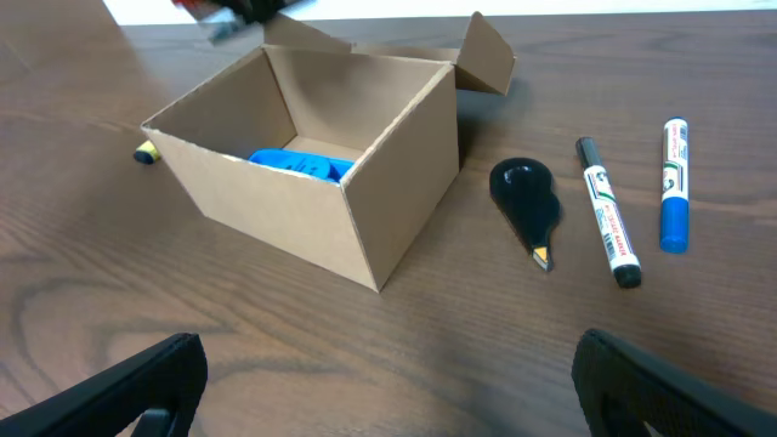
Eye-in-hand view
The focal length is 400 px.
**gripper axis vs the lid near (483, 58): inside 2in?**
no

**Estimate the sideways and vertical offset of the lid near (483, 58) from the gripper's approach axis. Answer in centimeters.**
To center the lid near (483, 58) on the tool axis, the gripper moves 7.3cm right and 5.7cm up.

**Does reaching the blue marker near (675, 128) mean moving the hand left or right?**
The blue marker near (675, 128)? right.

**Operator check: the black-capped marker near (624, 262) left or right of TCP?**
right

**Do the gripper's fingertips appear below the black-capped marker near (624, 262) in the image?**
Yes.

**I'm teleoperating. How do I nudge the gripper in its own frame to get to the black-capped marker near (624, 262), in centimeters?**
It's 14.3cm right, 5.2cm down and 13.2cm forward in the gripper's frame.

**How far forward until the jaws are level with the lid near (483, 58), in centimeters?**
24.9cm.

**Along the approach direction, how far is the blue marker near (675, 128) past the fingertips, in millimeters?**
It's 239mm.

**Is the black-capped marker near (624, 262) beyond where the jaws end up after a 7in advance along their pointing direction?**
no

